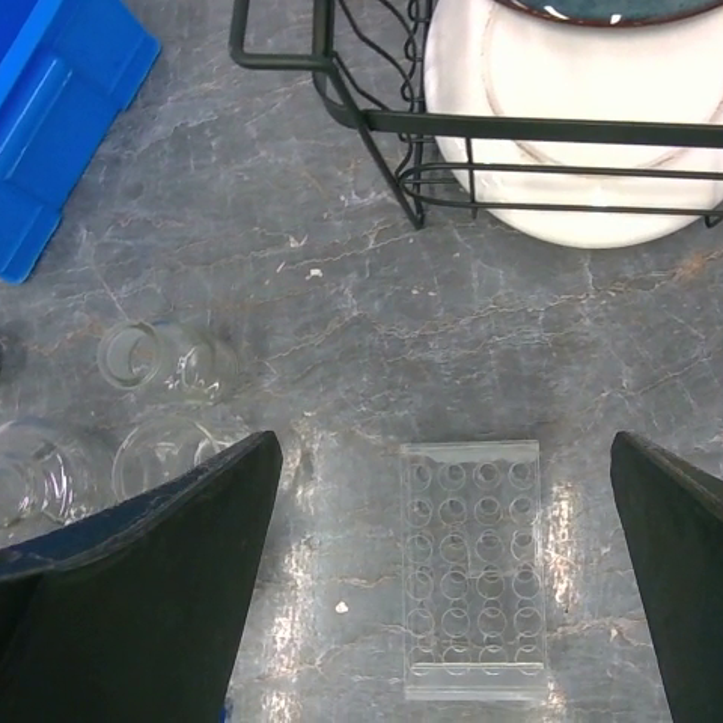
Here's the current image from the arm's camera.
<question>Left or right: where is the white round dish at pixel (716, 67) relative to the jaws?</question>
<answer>right</answer>
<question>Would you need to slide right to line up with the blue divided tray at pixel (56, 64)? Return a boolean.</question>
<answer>False</answer>
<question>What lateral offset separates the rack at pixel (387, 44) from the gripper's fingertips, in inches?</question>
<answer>left: 1.5</answer>
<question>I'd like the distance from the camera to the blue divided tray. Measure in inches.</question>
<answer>12.9</answer>
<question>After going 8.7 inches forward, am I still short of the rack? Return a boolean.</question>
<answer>True</answer>
